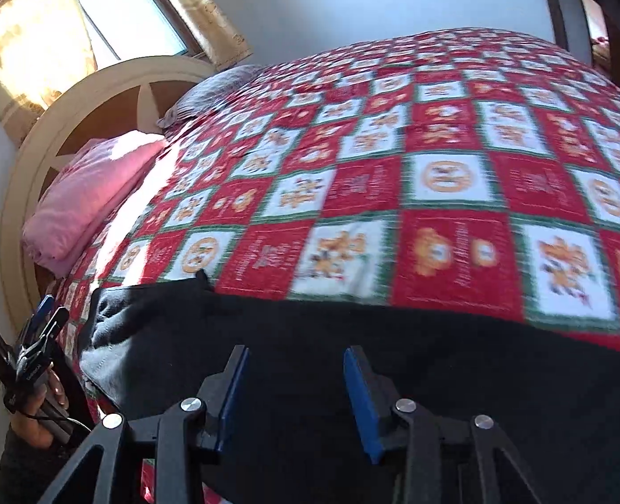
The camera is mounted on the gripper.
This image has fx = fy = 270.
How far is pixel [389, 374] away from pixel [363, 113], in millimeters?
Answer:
Straight line: 403 mm.
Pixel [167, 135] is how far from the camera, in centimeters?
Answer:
Looks like 107.6 cm.
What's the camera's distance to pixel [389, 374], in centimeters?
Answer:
I'd say 14.2 cm.
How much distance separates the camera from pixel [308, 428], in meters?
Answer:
Close to 0.140 m.
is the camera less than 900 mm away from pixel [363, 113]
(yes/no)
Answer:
yes
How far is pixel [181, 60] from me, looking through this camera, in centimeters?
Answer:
119.8 cm from the camera.
